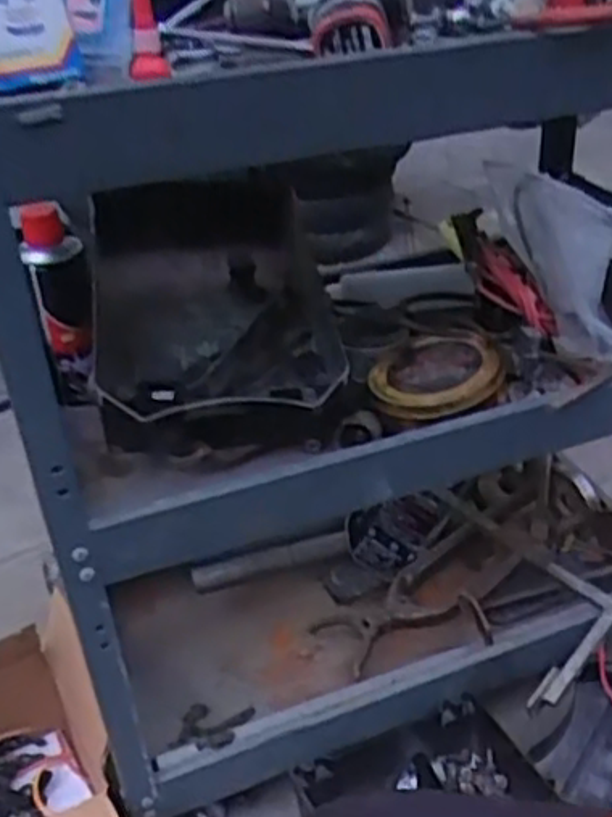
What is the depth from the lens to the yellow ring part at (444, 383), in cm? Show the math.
Edge pixels: (369, 390), (503, 360)
Actual size across the line of sight ≈ 12.7 cm
Size in the image = √((503 − 369)² + (390 − 360)²) = 137 px
Focal length ≈ 950 px
Depth = focal length × actual size ÷ size in the image = 950 × 12.7 ÷ 137 = 88.1 cm
